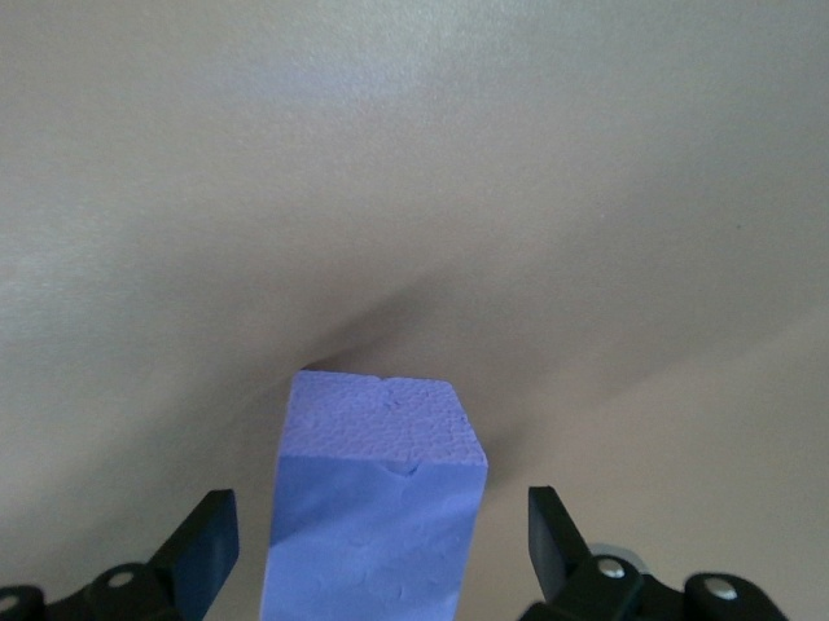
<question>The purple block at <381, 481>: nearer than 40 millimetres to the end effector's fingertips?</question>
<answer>Yes.</answer>
